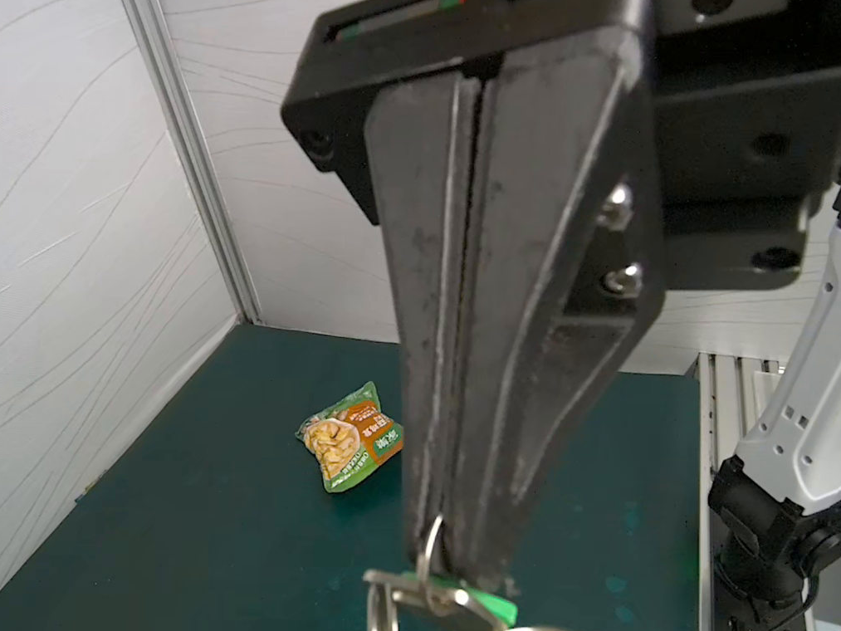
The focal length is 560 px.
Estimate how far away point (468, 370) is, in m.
0.08
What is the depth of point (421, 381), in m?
0.08
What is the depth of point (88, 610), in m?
0.61
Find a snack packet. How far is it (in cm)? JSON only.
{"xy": [353, 437], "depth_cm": 70.6}
